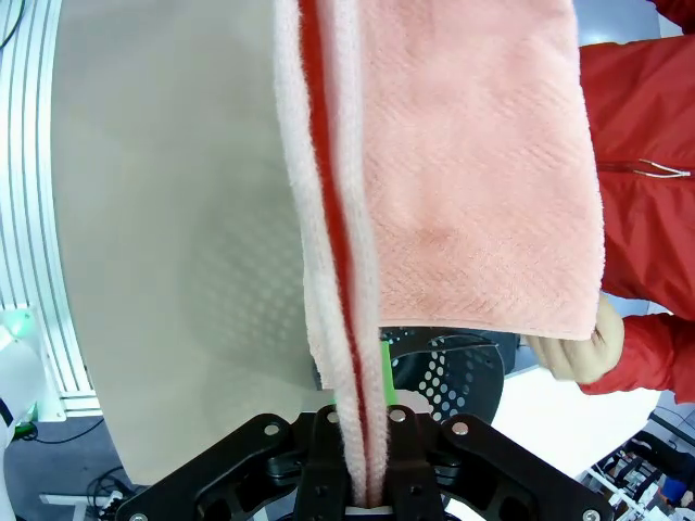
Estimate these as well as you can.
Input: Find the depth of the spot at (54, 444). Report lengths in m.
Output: 1.282 meters.
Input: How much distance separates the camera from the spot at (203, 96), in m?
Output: 0.452 meters.
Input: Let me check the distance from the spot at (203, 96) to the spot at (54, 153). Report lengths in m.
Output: 0.216 meters.
